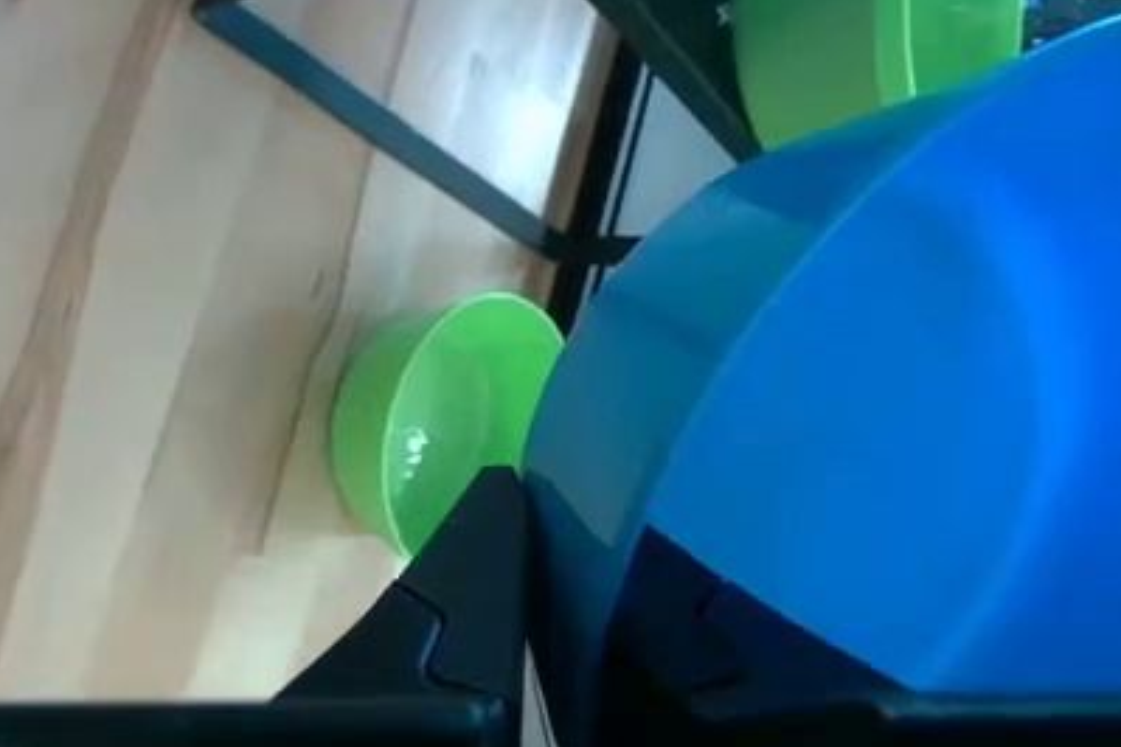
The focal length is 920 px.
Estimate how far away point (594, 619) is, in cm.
7.4
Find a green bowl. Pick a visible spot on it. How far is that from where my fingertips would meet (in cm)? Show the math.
Where the fingertips would meet: pixel (551, 513), depth ~ 10.9 cm
Green bowl: pixel (445, 380), depth ~ 40.7 cm
Forward = object depth - fingertip depth = 40.7 - 10.9 = 29.8 cm
Right of the fingertips ~ -1.8 cm
Down from the fingertips ~ -0.8 cm
Total distance = sqrt(forward**2 + right**2 + down**2) = sqrt(29.8**2 + (-1.8)**2 + (-0.8)**2) = 29.9 cm
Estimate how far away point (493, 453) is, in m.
0.426
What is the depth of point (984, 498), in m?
0.142
